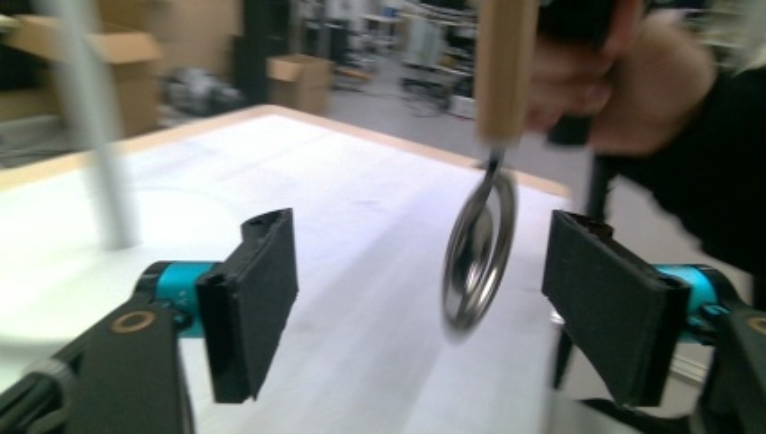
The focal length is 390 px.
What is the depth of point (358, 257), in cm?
35.5
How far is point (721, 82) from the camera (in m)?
0.216
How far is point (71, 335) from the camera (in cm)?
23.2
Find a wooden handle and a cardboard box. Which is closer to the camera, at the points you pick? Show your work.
Wooden handle: at (503, 103), depth ≈ 15.8 cm
Cardboard box: at (298, 71), depth ≈ 252.1 cm
Depths: 15.8 < 252.1
Closer: wooden handle
